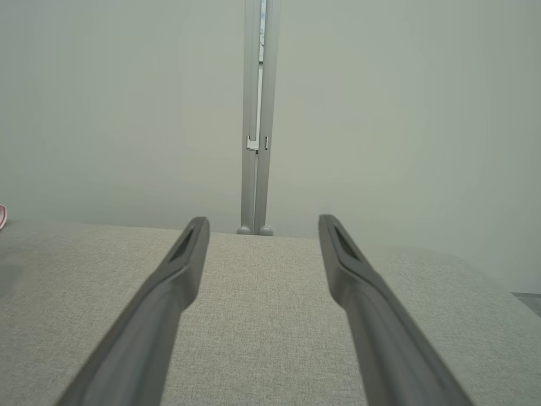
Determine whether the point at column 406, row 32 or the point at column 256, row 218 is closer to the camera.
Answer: point at column 406, row 32
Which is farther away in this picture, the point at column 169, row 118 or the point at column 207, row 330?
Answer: point at column 169, row 118
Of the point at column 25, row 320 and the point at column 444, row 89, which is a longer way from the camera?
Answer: point at column 444, row 89
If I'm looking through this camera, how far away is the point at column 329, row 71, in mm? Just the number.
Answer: 668
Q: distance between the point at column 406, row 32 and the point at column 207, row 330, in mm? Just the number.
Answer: 732
